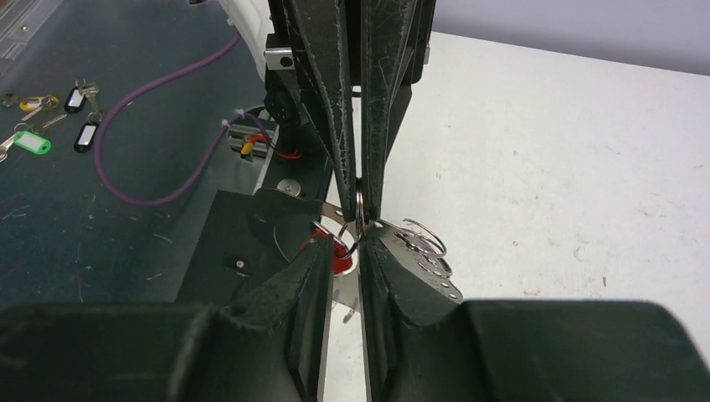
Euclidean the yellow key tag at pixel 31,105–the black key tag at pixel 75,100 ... 2.3 inches
